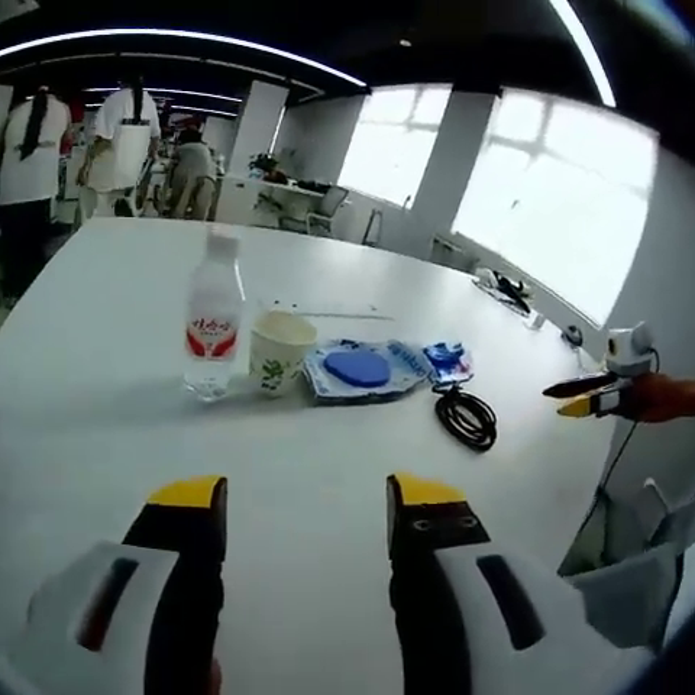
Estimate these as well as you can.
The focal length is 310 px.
<question>Measure the paper cup at pixel x=284, y=336 for me, longest side. Use mm.</question>
<answer>I make the paper cup at pixel x=284, y=336 about 93 mm.</answer>
<question>Would a 30 mm slot accommodate the paper cup at pixel x=284, y=336 widthwise? Write 1 for yes and 0 for no.</question>
<answer>0</answer>
<question>what is distance of the blue lid at pixel x=361, y=368 to the camera
Use mm.</question>
<answer>The depth is 427 mm.</answer>
